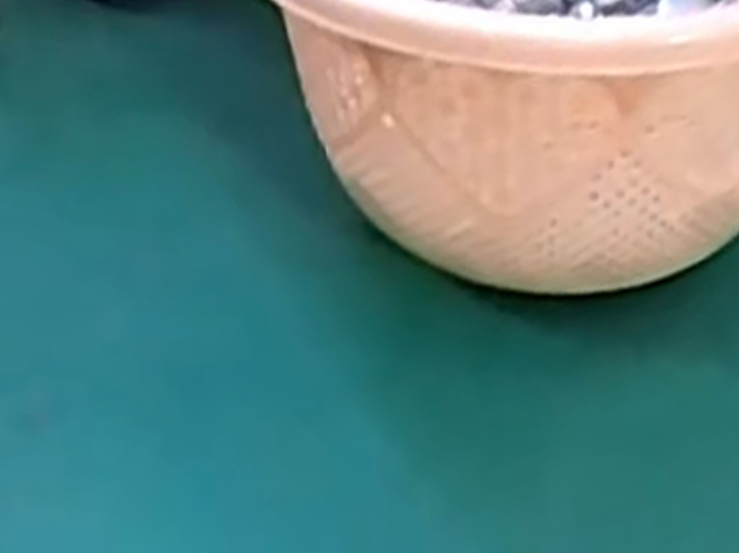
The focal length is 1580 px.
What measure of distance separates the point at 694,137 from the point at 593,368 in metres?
0.063

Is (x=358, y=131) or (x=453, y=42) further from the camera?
(x=358, y=131)

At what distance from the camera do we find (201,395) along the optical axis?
1.180 ft

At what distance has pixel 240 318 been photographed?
1.218 feet

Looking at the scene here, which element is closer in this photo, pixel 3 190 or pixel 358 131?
pixel 358 131

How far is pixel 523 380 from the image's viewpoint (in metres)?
0.349

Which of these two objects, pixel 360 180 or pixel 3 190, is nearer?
pixel 360 180

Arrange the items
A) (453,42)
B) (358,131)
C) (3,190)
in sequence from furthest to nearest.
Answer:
(3,190)
(358,131)
(453,42)

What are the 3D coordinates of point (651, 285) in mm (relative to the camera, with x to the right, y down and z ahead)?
(65, 2, 359)

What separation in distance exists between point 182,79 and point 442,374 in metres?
0.132

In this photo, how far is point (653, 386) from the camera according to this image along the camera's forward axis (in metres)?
0.345

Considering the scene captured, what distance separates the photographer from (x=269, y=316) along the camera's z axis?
14.53 inches

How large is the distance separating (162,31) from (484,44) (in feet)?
0.630

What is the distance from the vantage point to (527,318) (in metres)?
0.363

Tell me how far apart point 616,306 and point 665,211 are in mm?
36

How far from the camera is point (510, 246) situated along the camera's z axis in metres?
0.336

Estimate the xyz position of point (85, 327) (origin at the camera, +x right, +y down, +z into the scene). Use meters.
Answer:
(-0.065, 0.011, 0.376)

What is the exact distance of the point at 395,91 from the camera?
0.318 m

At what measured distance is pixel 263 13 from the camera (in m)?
0.451

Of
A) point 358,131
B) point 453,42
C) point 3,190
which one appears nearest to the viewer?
point 453,42

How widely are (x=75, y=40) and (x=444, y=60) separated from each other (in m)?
0.185

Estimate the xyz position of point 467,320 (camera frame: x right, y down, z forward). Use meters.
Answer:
(0.023, 0.010, 0.364)

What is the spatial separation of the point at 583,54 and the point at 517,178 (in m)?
0.048
